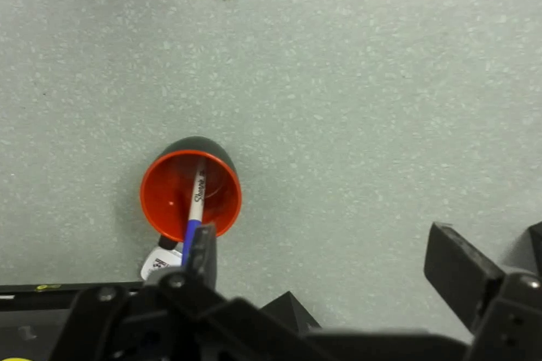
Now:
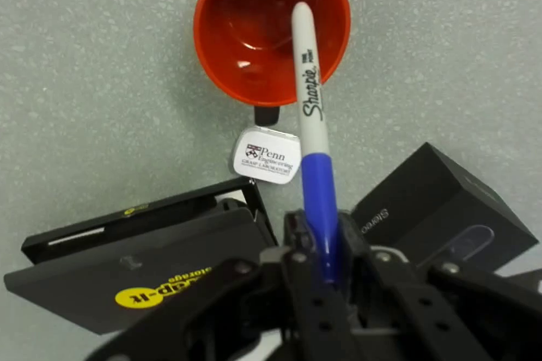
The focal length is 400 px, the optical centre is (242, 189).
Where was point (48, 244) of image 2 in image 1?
out of view
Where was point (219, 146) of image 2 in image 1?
[134, 253]
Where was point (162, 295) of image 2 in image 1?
out of view
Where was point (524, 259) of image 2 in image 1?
out of view
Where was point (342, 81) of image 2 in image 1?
[236, 231]
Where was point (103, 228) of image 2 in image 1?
[13, 296]
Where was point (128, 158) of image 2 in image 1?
[57, 243]
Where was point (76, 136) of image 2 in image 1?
[21, 215]
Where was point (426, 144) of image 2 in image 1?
[288, 292]
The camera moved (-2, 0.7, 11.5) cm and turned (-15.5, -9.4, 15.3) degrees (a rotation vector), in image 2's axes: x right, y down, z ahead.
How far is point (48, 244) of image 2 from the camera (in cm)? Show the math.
Same point in image 1: out of view, so can't triangulate
Depth ≈ 42.7 cm
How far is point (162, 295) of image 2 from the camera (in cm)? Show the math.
Same point in image 1: out of view, so can't triangulate
Depth ≈ 43.5 cm
